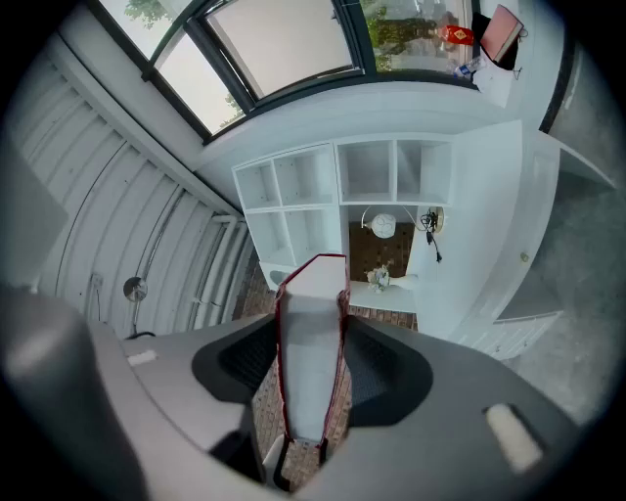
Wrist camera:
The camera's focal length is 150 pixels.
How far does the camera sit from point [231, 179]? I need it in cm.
Approx. 129.7 centimetres
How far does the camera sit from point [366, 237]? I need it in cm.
Approx. 141.9 centimetres
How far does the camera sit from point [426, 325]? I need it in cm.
Approx. 62.8 centimetres
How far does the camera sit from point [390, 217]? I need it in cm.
Approx. 69.1 centimetres
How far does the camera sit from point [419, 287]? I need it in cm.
Approx. 85.8 centimetres
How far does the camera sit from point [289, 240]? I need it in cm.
Approx. 91.6 centimetres
